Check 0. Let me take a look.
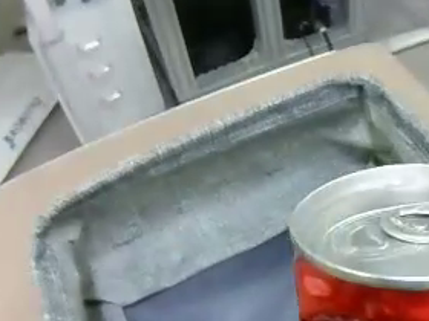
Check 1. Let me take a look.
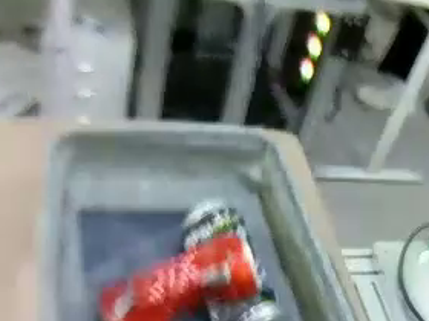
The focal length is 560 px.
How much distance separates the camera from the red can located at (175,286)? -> 0.41 m
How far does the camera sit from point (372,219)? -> 1.90 m
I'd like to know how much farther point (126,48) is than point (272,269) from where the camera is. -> 1.15 m
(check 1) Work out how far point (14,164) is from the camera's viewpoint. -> 0.57 m
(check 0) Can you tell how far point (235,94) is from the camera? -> 0.44 m
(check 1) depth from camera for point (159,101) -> 1.76 m
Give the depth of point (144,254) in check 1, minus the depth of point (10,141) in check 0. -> -1.24 m
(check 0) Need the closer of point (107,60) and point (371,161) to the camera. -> point (371,161)
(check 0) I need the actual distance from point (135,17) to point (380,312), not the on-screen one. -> 1.46 m
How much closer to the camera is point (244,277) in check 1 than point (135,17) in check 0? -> 1.05 m
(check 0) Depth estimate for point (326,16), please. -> 1.60 m
